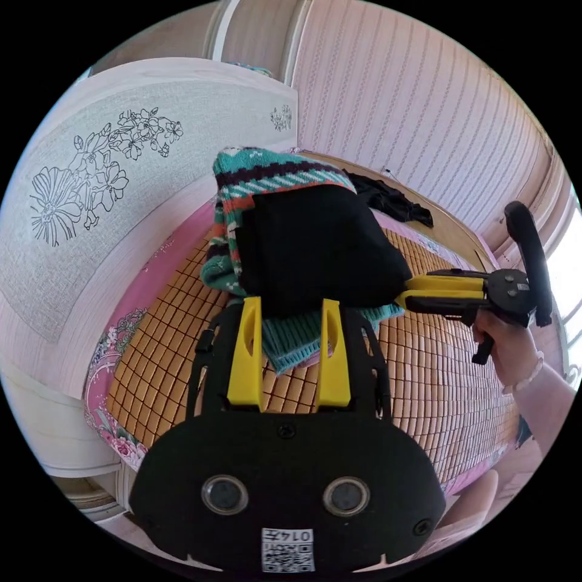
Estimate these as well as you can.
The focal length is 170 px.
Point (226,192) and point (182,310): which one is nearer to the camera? Point (226,192)
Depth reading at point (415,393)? 11.9 inches
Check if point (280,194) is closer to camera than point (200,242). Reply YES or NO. YES
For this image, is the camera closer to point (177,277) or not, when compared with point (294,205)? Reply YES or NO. NO
